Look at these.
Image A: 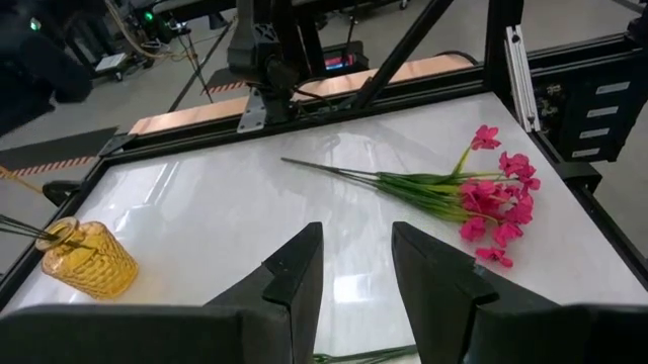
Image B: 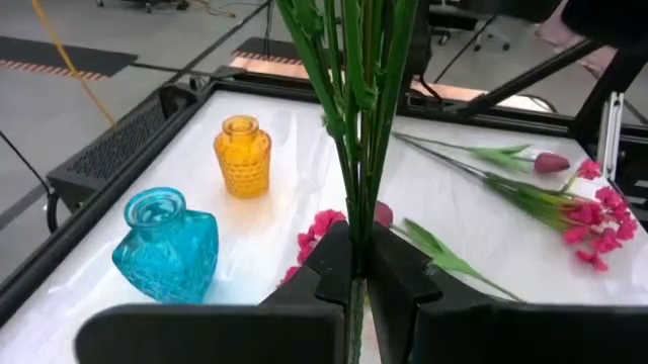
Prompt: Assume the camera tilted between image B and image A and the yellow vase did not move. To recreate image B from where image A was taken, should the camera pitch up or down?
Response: down

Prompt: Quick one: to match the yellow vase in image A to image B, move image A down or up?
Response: up

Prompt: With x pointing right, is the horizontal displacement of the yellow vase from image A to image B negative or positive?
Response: positive

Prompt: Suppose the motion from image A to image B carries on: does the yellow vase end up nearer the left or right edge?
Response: right

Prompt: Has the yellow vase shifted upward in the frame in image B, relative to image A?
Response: yes

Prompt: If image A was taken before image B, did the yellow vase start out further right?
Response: no

